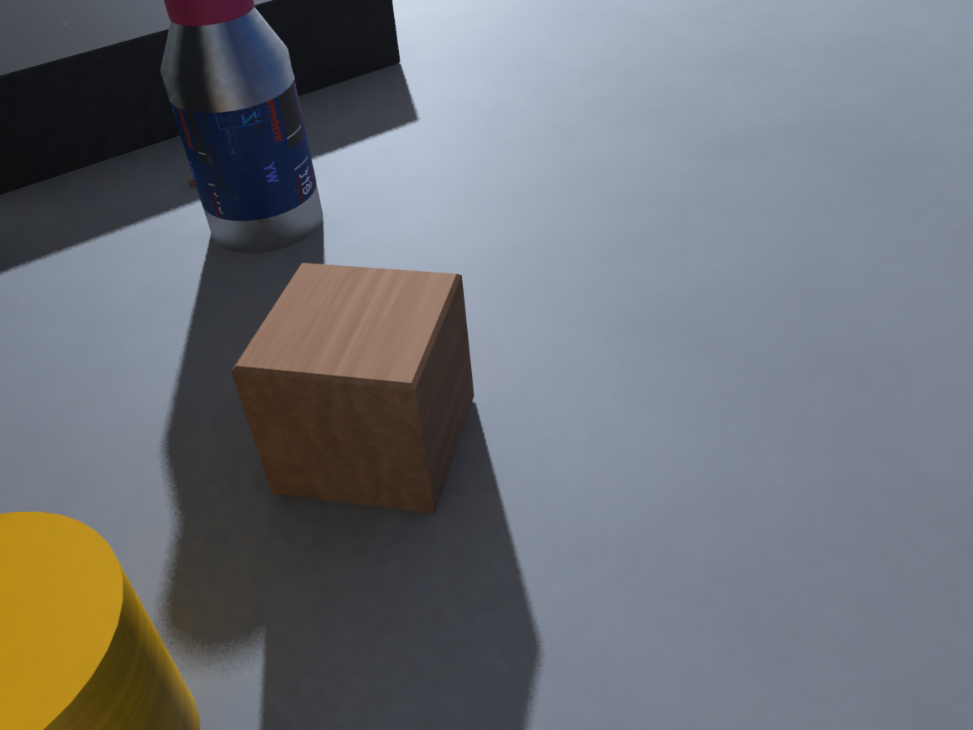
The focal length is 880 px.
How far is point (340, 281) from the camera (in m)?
0.247
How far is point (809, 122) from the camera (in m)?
0.405
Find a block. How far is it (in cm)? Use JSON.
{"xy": [360, 385], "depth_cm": 21.5}
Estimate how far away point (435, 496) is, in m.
0.241
